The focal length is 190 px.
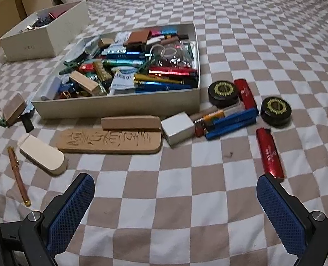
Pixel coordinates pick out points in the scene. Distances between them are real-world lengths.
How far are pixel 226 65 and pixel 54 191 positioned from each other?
1.215ft

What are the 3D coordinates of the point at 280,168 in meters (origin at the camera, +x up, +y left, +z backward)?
(-0.045, -0.135, -0.193)

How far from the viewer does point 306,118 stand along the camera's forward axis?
0.238m

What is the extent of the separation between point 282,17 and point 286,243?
73.7 centimetres

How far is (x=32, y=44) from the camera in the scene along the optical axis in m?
0.485

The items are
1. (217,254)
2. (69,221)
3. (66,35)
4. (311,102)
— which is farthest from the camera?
(66,35)

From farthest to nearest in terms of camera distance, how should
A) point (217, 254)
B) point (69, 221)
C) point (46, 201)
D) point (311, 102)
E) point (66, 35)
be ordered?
point (66, 35), point (311, 102), point (46, 201), point (217, 254), point (69, 221)

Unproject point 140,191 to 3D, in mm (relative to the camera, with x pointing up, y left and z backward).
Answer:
(-68, 28, -214)

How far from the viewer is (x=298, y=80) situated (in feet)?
0.968

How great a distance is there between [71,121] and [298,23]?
736 mm

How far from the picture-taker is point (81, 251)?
169 mm

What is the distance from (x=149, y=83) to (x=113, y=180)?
145 mm

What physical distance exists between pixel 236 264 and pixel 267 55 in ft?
1.320

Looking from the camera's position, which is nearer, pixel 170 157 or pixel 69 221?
pixel 69 221

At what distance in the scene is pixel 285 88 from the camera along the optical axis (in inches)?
11.28

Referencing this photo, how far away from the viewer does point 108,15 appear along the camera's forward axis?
66.9cm

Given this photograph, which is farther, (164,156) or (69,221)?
(164,156)

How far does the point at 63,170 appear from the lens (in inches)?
9.59

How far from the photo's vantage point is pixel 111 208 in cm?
20.2

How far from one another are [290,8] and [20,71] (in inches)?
42.87

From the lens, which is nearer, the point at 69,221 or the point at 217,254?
the point at 69,221

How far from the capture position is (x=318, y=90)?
270 millimetres

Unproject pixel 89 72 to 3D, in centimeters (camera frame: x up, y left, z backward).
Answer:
(11.3, 14.4, -33.6)
